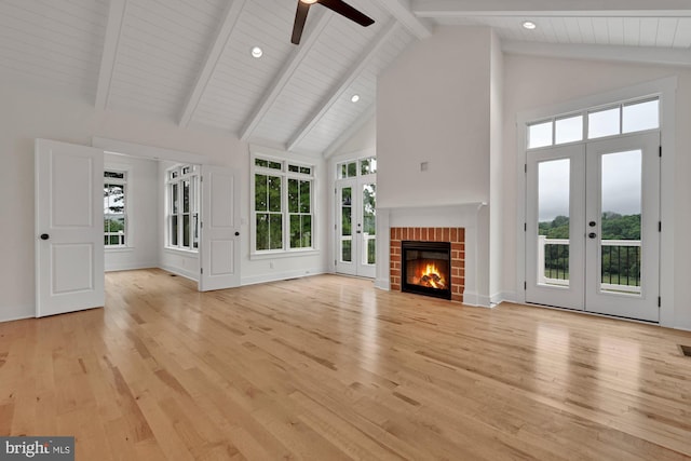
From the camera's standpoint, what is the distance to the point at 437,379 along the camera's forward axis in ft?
7.41

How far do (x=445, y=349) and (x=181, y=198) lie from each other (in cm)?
693

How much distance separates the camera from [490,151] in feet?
14.0

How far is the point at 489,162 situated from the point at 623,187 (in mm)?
1468

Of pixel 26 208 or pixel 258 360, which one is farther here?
pixel 26 208

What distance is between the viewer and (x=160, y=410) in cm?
188

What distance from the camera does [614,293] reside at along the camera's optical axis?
3.78 m

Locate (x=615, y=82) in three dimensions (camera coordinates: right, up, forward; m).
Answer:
(3.16, 1.73, 3.74)

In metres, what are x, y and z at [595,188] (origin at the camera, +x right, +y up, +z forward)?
(3.03, 0.51, 3.88)

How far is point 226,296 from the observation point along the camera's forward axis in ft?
16.5

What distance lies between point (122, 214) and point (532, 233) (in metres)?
9.23

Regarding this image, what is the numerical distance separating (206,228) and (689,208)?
6.25 m

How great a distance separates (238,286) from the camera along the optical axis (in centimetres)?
579

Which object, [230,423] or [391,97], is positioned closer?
[230,423]

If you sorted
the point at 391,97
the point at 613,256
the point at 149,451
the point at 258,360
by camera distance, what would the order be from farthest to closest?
the point at 391,97 > the point at 613,256 > the point at 258,360 > the point at 149,451

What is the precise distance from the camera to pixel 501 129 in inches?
181

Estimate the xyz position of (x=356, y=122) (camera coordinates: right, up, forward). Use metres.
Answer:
(0.24, 2.24, 6.65)

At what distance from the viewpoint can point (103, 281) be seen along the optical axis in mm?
4402

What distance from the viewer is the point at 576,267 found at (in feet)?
13.3

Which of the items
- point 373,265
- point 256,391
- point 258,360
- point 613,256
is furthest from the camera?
point 373,265

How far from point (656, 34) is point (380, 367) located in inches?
165

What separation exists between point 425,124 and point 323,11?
2084 mm
